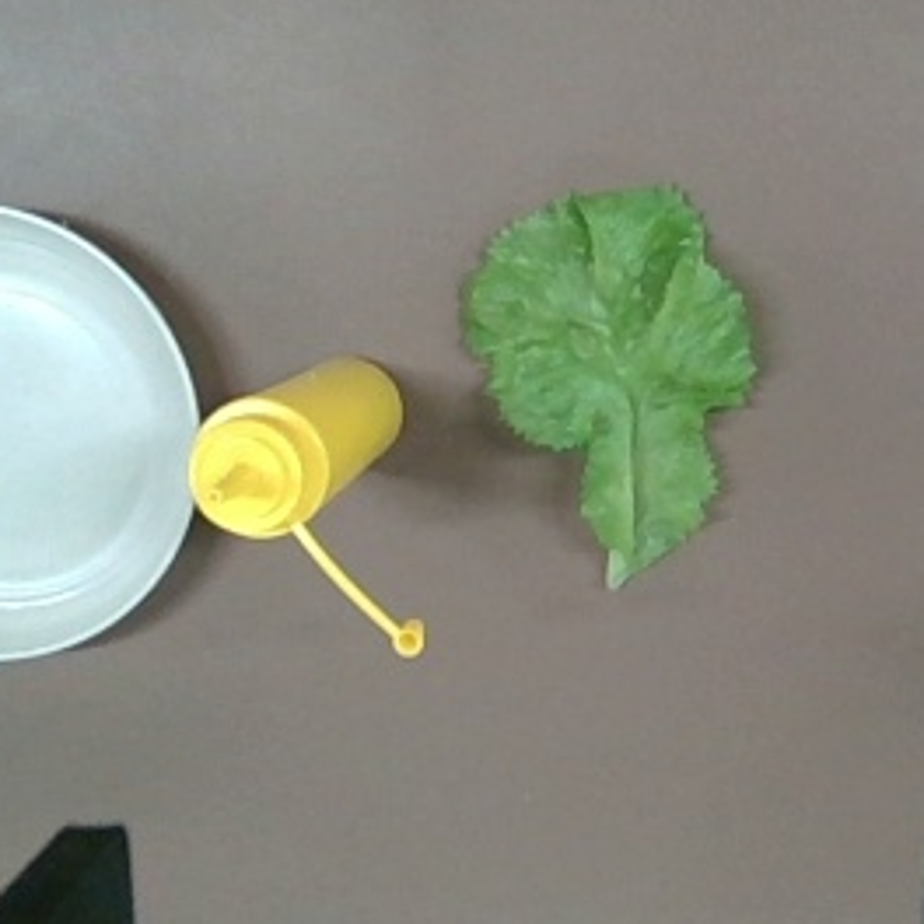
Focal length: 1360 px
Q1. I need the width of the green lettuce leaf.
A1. Best guess: 10.8 cm.

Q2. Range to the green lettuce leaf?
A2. Maybe 56.8 cm.

